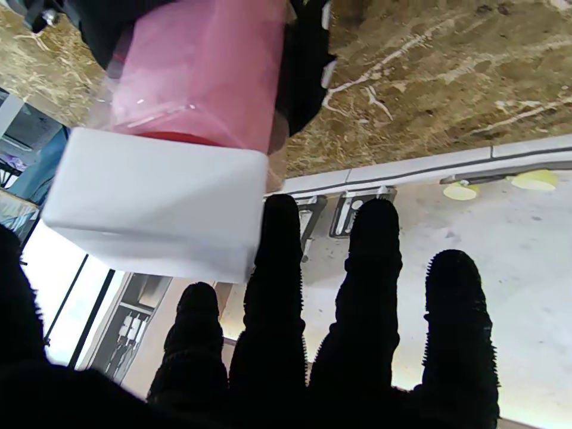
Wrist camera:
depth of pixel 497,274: 39.6 centimeters
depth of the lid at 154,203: 9.0 centimeters
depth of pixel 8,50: 51.4 centimeters
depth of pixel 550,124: 44.2 centimeters
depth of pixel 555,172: 43.2 centimeters
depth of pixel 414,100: 44.2 centimeters
